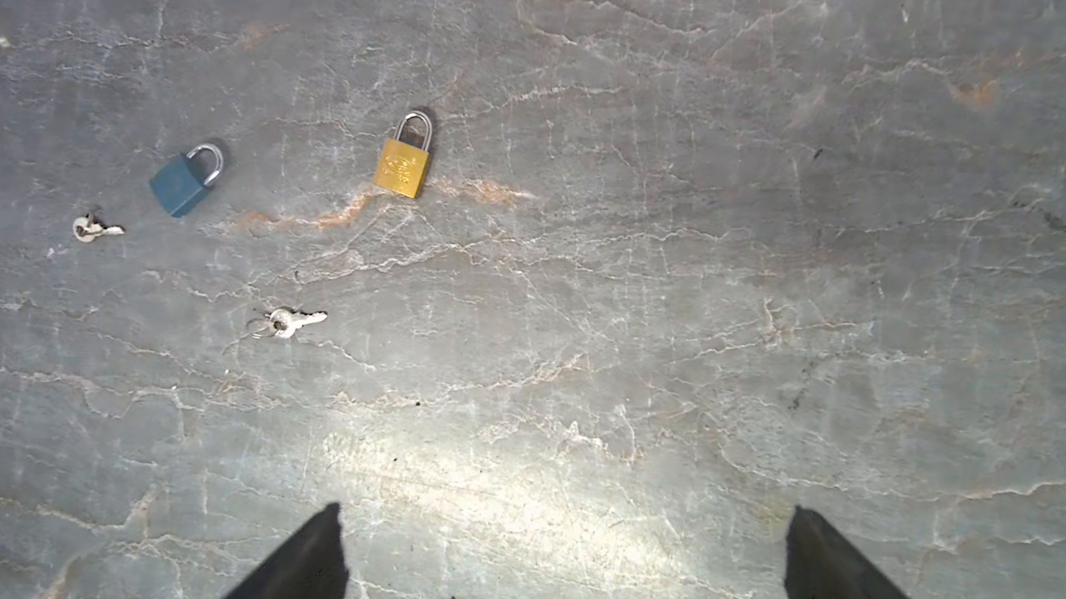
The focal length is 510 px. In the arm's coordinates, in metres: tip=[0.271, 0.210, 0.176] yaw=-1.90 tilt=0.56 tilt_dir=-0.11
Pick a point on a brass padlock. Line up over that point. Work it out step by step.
Brass padlock: at (401, 161)
Spot straight below the gripper: (602, 384)
Error right in the image ~ -0.103 m
Error up in the image ~ 0.107 m
Image right, in the arm's axes = (cos(yaw), sin(yaw)) = (cos(-1.90), sin(-1.90)) = (-0.323, -0.946)
Image up, in the arm's axes = (-sin(yaw), cos(yaw)) = (0.946, -0.323)
Move = error right * image right + error up * image up = -0.103 * (-0.323, -0.946) + 0.107 * (0.946, -0.323) = (0.134, 0.063) m
New position = tip + move = (0.271, 0.210) + (0.134, 0.063) = (0.405, 0.273) m
Distance to move = sqrt(0.134**2 + 0.063**2) = 0.148 m
Already lined up (within 0.02 m)? 0.148 >= 0.02, so no
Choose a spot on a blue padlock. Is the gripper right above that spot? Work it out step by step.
Blue padlock: at (180, 189)
Spot straight below the gripper: (602, 384)
Error right in the image ~ -0.233 m
Error up in the image ~ 0.097 m
Image right, in the arm's axes = (cos(yaw), sin(yaw)) = (cos(-1.90), sin(-1.90)) = (-0.323, -0.946)
Image up, in the arm's axes = (-sin(yaw), cos(yaw)) = (0.946, -0.323)
Move = error right * image right + error up * image up = -0.233 * (-0.323, -0.946) + 0.097 * (0.946, -0.323) = (0.167, 0.189) m
New position = tip + move = (0.271, 0.210) + (0.167, 0.189) = (0.438, 0.399) m
Distance to move = sqrt(0.167**2 + 0.189**2) = 0.252 m
Lined up (within 0.02 m)? 0.252 >= 0.02, so no
